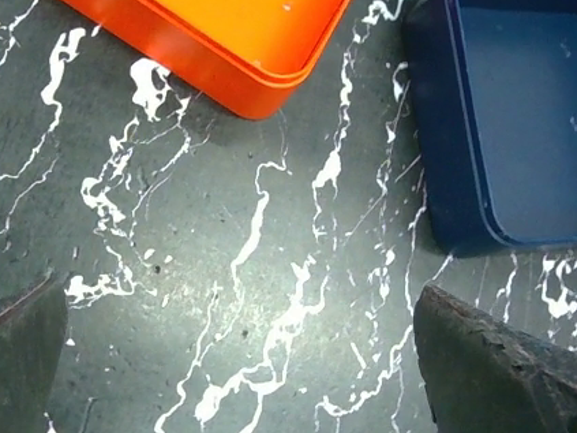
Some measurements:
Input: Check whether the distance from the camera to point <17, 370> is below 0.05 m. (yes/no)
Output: No.
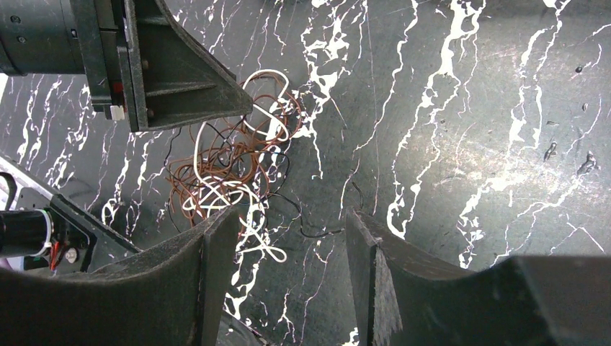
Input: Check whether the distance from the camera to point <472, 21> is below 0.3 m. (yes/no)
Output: Yes.
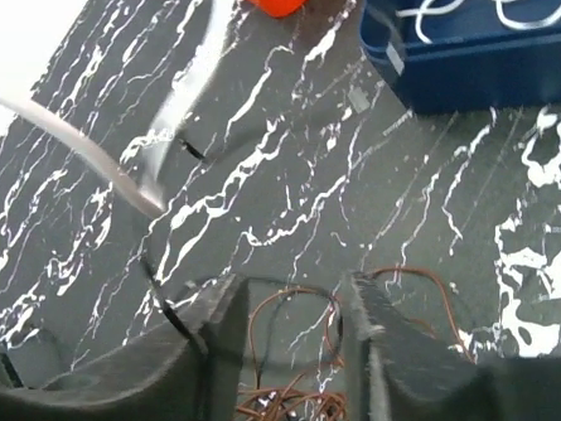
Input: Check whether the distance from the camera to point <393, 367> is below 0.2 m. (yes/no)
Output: Yes.
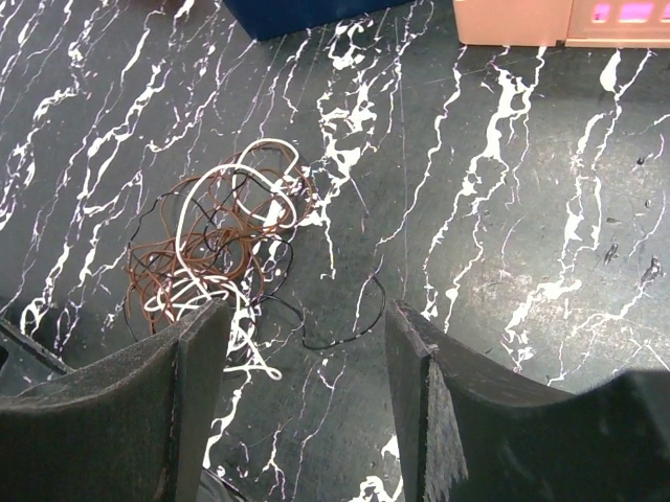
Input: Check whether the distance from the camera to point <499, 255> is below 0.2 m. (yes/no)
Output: No.
